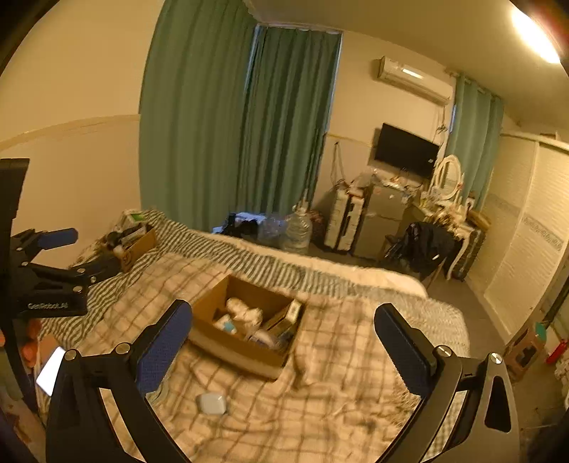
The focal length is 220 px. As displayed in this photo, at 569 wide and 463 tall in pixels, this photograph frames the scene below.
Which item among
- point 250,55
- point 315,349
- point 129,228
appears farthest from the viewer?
point 250,55

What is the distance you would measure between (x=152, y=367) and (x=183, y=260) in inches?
26.51

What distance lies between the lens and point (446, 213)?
4.306 feet

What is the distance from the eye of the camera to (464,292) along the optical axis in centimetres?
185.3

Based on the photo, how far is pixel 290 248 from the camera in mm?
2045

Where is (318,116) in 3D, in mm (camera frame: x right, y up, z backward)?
(370, 1334, -2110)

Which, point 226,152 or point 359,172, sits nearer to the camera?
point 226,152

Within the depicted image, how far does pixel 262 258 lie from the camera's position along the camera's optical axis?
2.642ft

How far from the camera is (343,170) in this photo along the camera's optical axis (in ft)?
7.47

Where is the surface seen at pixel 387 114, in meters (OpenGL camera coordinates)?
(1.118, 1.344, -1.900)

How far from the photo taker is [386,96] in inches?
71.62

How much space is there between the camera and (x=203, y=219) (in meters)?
1.90

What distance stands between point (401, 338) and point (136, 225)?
2.821ft

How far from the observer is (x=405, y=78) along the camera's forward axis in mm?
1551

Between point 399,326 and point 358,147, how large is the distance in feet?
7.92

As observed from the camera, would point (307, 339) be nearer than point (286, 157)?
Yes

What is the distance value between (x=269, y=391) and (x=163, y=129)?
132.6 centimetres

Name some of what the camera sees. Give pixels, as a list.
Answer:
- lit phone (50, 370)
